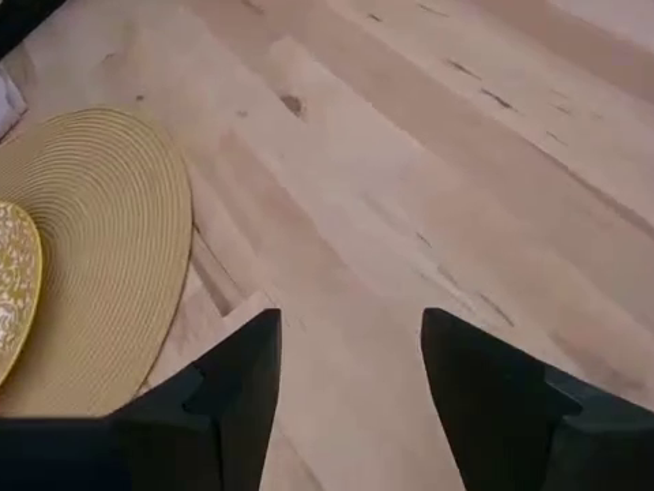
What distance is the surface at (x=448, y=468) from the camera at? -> 8.6 inches
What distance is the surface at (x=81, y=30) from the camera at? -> 20.2 inches
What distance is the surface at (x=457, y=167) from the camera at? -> 11.1 inches
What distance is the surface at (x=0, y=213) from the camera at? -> 15.4 inches
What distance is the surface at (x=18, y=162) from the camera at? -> 17.5 inches
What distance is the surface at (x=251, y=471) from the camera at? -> 3.0 inches
